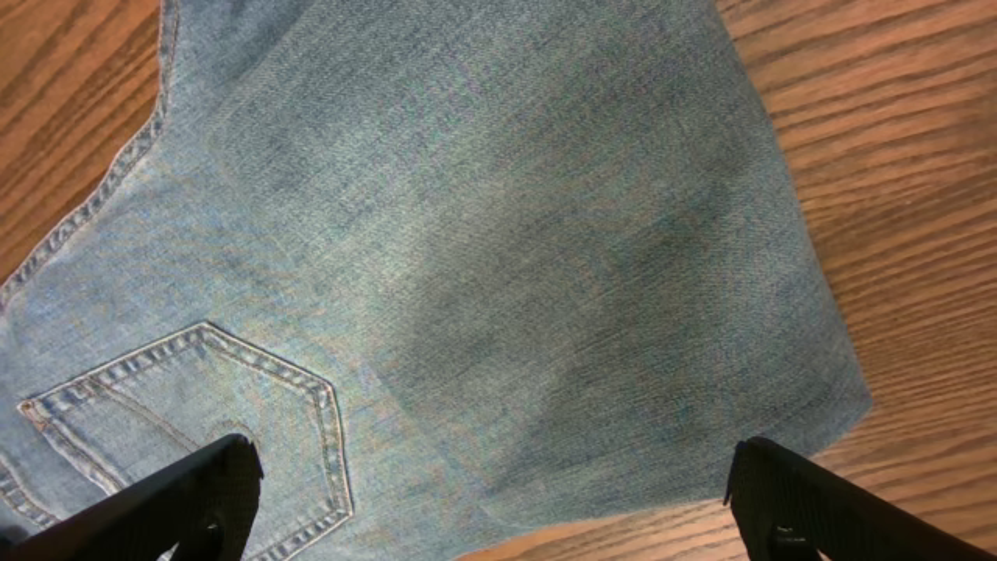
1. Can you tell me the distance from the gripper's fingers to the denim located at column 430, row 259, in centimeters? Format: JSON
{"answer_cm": 11.8}
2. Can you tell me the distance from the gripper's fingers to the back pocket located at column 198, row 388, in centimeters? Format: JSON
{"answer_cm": 21.3}
